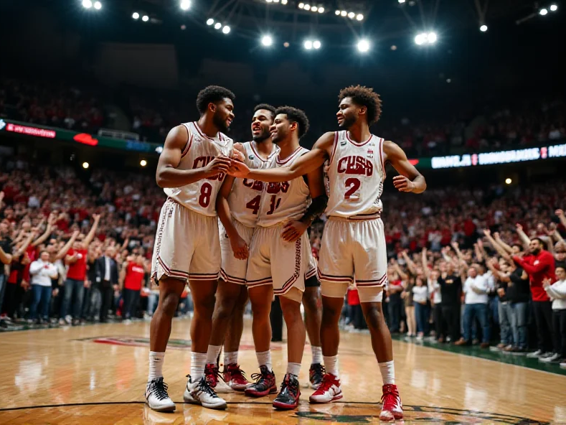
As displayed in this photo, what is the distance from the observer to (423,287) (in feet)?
39.6

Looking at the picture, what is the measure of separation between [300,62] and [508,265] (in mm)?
19710

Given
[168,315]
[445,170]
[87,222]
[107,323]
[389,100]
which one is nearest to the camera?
[168,315]

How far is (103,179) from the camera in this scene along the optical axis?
22401 millimetres

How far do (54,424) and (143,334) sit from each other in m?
7.40

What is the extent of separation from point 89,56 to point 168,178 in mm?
23562

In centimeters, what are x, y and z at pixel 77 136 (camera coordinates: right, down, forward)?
(-833, -307, 2031)

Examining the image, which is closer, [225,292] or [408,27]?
[225,292]

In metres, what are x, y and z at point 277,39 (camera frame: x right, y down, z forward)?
(-0.26, -7.70, 22.31)

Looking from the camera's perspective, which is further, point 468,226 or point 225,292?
point 468,226

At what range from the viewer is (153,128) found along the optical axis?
2373 cm

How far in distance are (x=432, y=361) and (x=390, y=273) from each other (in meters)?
6.02

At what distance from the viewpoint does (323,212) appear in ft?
14.8

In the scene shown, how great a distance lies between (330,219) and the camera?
13.6 feet

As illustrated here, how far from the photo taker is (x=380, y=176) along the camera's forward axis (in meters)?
4.14

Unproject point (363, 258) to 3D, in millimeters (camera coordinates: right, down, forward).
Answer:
(627, 356, 3905)

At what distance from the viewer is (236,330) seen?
461 cm

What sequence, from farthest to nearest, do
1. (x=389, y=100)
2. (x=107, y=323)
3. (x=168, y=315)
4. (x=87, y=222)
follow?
(x=389, y=100), (x=87, y=222), (x=107, y=323), (x=168, y=315)

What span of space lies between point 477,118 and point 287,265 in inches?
886

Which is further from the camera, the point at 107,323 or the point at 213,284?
the point at 107,323

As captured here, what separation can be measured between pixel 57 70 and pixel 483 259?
21.2 meters

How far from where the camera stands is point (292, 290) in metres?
4.06

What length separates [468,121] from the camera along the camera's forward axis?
2415 cm
